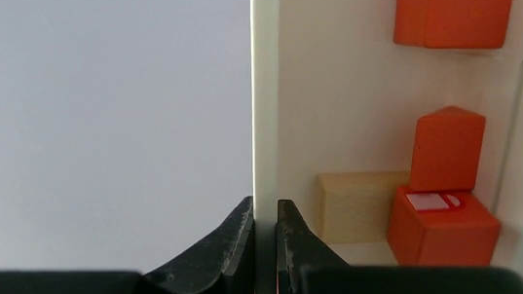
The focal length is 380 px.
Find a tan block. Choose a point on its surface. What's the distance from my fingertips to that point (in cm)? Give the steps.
Where the fingertips would meet: pixel (269, 206), depth: about 14.9 cm
Tan block: pixel (353, 201), depth: about 18.4 cm
Forward = object depth - fingertip depth = 18.4 - 14.9 = 3.5 cm
Right of the fingertips: about 3.9 cm
Down from the fingertips: about 0.1 cm
Distance = sqrt(forward^2 + right^2 + down^2) = sqrt(3.5^2 + 3.9^2 + 0.1^2) = 5.2 cm
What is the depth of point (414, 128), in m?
0.185
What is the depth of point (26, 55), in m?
0.487
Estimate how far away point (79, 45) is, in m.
0.492
